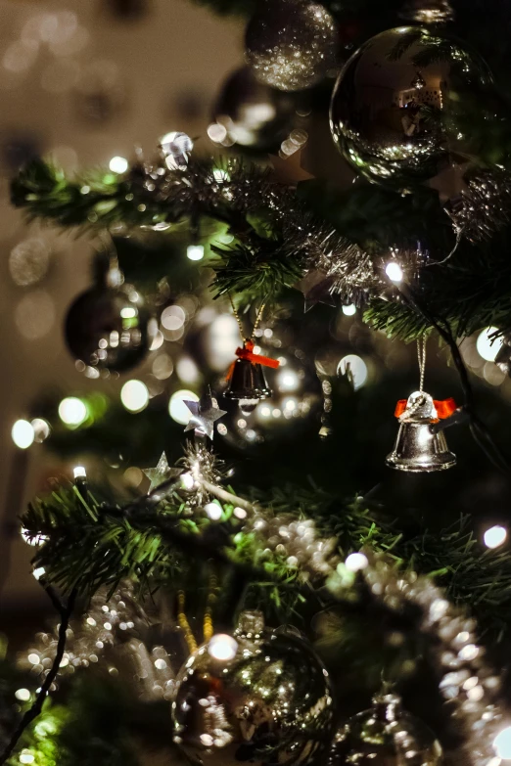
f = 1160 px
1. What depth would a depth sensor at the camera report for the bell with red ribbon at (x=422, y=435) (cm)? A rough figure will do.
53
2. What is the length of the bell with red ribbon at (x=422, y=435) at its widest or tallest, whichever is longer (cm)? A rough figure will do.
4
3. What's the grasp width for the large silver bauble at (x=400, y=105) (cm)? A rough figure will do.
7
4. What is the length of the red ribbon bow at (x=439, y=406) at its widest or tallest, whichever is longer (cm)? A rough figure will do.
3
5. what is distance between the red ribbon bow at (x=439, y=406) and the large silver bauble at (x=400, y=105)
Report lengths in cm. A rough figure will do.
14
